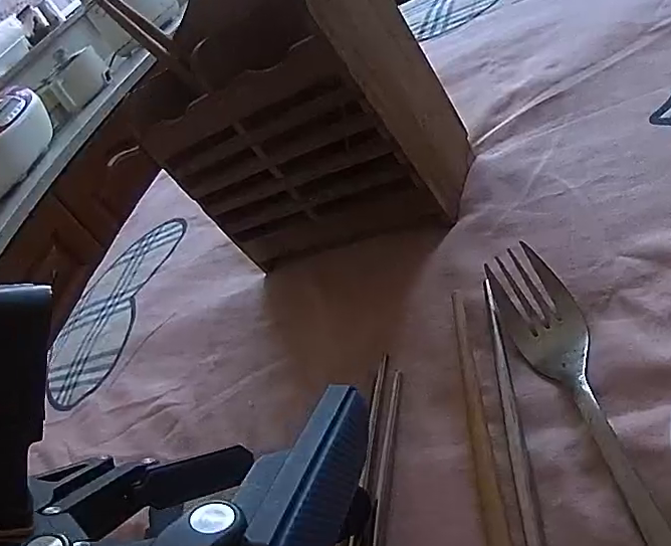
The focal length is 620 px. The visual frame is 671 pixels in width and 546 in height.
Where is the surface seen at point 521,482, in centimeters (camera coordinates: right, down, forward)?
(5.3, 6.4, 17.4)

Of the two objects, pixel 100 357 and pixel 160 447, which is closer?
pixel 160 447

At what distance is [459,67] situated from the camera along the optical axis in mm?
389

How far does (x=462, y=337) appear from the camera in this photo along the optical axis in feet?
0.750

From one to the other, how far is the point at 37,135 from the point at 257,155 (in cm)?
123.1

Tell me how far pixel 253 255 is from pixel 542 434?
22.2 cm

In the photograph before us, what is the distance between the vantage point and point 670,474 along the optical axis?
144mm

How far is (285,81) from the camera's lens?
259 mm

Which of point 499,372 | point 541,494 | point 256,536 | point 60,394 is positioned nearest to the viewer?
point 256,536

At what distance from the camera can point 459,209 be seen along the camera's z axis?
0.956 feet

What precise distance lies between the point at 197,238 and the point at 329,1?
0.271m

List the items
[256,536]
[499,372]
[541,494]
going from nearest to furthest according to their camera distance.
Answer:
1. [256,536]
2. [541,494]
3. [499,372]

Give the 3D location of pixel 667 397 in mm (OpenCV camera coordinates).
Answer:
(95, 38, 160)

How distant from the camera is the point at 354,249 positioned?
32.1 cm

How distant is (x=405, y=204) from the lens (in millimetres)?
290

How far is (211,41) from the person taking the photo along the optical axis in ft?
0.906

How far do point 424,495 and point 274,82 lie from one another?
0.177 meters

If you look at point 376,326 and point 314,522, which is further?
point 376,326

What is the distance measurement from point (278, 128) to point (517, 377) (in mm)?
156

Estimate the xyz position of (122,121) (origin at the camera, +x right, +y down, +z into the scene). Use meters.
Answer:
(-0.510, -0.331, 1.345)

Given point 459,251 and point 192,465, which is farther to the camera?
point 459,251

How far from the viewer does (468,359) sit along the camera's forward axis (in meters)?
0.219

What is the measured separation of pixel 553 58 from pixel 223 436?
10.72 inches
